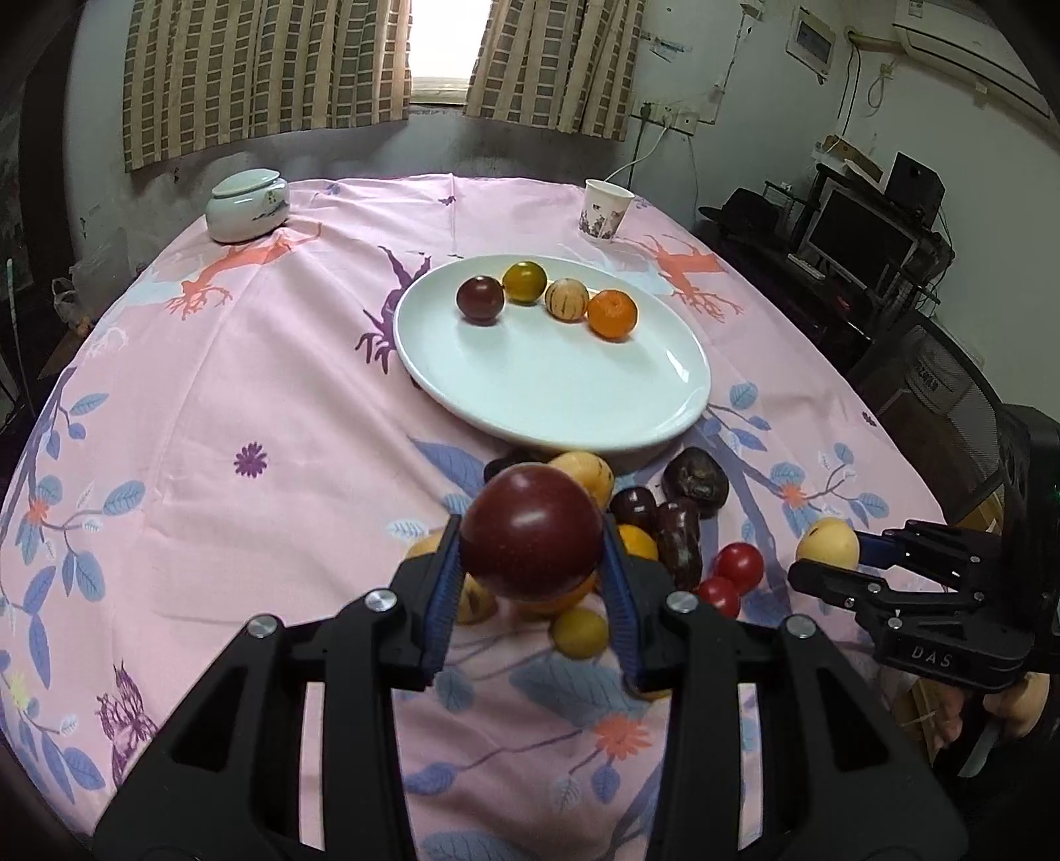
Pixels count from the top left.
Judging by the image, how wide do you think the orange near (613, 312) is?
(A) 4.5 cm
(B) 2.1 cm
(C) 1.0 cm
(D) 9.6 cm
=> A
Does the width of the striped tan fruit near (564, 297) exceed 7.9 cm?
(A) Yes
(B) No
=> B
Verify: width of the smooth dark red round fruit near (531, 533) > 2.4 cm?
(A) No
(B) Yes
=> B
